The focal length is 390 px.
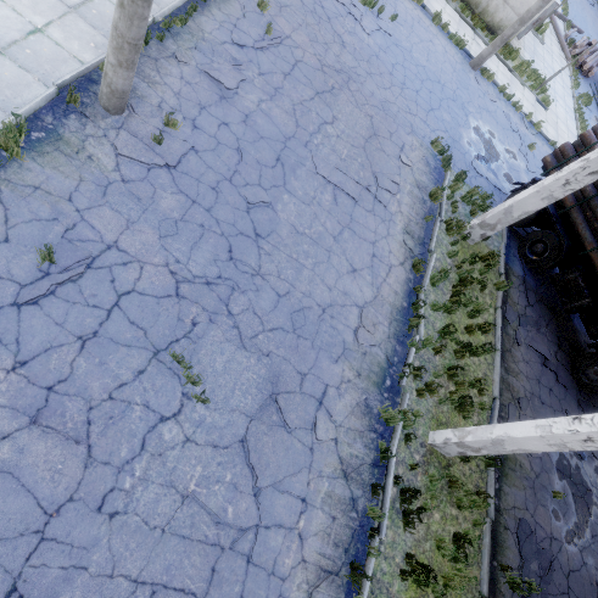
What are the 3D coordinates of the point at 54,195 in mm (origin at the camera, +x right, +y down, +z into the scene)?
(-3991, -1677, 6060)

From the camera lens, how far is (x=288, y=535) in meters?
6.20

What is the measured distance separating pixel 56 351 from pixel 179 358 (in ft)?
5.76

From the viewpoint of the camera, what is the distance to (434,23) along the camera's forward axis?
1857 centimetres

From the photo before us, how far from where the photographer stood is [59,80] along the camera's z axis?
264 inches

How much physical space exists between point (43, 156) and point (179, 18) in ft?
16.9

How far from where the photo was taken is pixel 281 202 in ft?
29.4

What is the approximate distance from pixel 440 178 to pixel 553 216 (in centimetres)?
390

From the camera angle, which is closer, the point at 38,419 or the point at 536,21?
the point at 38,419

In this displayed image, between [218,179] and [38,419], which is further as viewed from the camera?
[218,179]

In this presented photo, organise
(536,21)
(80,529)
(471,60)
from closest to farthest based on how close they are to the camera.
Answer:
(80,529)
(471,60)
(536,21)

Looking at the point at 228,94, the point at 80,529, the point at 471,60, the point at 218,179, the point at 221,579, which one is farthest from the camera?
the point at 471,60

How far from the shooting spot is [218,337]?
6.74 meters

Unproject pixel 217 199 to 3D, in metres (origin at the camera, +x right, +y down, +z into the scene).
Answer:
(-1.70, -2.03, 7.94)

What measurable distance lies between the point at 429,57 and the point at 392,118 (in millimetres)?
5770

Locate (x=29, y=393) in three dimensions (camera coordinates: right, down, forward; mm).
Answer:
(-3632, 1283, 4894)

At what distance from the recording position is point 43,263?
558 centimetres

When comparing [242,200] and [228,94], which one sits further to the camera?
[228,94]

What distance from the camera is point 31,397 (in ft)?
16.0

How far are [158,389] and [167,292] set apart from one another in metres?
1.66

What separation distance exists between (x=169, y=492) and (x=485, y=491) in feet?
22.8

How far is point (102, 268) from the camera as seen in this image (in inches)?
239

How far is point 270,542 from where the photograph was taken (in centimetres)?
596
